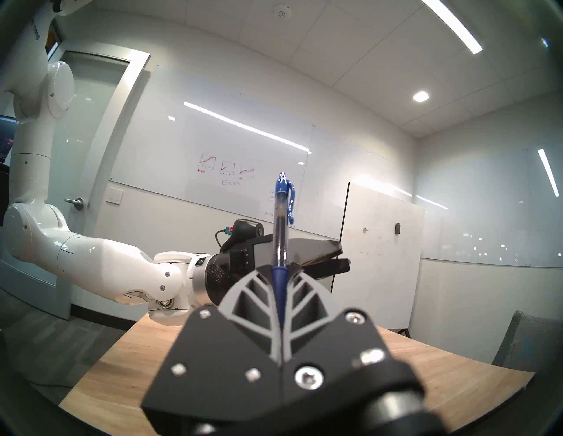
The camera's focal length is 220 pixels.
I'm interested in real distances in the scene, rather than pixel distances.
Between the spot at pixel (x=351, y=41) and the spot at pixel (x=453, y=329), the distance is 10.3 ft.
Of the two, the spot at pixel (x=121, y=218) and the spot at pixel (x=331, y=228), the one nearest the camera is the spot at pixel (x=121, y=218).
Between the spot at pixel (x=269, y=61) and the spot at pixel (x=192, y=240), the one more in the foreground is the spot at pixel (x=192, y=240).
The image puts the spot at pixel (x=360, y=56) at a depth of 6.5 ft.
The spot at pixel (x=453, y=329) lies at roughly 6.2 ft from the camera.
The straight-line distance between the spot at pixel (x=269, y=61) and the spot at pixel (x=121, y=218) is 7.3 ft.
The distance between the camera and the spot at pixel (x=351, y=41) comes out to 6.0 ft.
